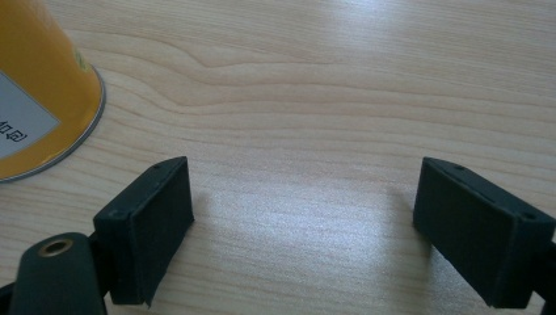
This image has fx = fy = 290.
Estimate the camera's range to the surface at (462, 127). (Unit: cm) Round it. Roughly 12cm.
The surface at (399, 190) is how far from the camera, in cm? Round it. Roughly 11cm.
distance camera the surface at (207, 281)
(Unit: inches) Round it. Roughly 4in.
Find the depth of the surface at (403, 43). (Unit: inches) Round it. Roughly 6in.
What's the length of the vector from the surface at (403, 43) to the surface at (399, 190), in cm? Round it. Roughly 8cm.
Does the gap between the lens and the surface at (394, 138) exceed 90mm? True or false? True.
